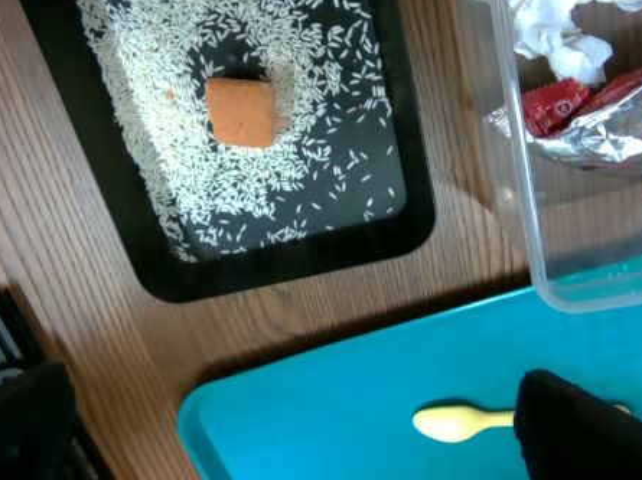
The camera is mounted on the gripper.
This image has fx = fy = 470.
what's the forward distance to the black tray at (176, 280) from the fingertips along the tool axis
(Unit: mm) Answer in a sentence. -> Moving straight along its axis, the tool tip reaches the level of the black tray at (176, 280) after 195 millimeters.
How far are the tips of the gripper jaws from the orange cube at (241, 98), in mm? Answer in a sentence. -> The Euclidean distance from the gripper fingertips to the orange cube at (241, 98) is 200 millimeters.
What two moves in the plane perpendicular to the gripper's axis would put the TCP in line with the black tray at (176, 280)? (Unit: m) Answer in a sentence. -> To center the black tray at (176, 280) on the tool axis, the gripper moves 0.080 meters to the left and 0.102 meters down.
